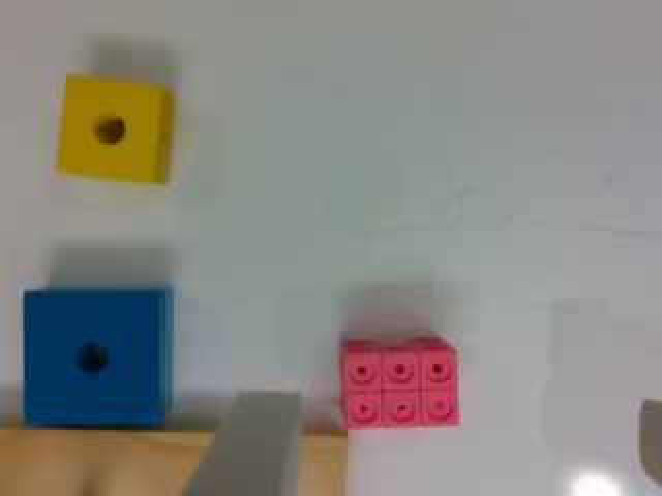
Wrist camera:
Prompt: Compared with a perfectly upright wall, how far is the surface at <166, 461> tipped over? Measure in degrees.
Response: 89

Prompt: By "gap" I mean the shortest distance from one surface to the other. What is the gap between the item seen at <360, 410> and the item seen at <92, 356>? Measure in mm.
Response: 93

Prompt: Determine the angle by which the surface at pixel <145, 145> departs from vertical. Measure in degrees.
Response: 88

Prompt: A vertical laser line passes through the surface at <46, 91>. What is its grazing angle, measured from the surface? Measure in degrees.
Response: 90

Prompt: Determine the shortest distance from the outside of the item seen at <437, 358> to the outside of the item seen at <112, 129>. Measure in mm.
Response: 158

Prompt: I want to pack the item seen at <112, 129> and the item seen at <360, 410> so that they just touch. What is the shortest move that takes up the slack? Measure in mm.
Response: 147

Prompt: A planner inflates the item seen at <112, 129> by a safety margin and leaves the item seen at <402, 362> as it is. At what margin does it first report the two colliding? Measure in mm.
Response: 147

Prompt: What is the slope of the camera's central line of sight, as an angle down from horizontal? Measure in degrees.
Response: 88

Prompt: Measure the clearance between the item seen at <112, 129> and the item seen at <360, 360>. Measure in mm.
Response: 129

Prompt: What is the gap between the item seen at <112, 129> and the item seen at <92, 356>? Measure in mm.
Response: 57

